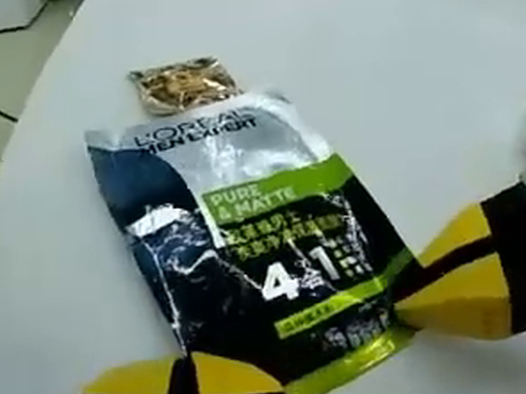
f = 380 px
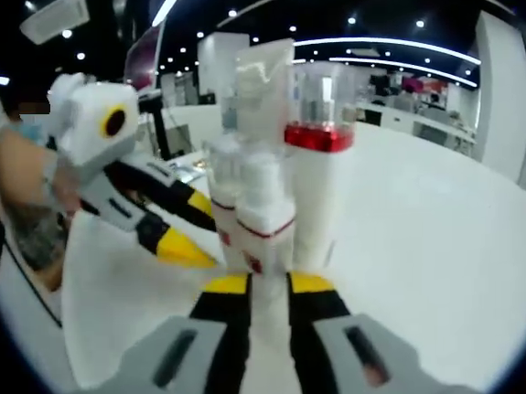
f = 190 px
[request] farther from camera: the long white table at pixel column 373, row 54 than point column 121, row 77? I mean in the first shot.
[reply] Yes.
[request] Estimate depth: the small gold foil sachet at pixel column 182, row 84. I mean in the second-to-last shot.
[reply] 0.238 m.
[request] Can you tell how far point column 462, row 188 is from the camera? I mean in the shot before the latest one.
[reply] 0.203 m.
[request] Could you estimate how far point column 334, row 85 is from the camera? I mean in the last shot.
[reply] 0.079 m.
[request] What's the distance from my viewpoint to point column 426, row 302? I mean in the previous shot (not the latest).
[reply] 0.126 m.
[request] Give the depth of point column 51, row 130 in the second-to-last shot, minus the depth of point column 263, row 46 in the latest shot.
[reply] 0.091 m.
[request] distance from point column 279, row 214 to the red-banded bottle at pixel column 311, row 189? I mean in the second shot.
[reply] 0.026 m.
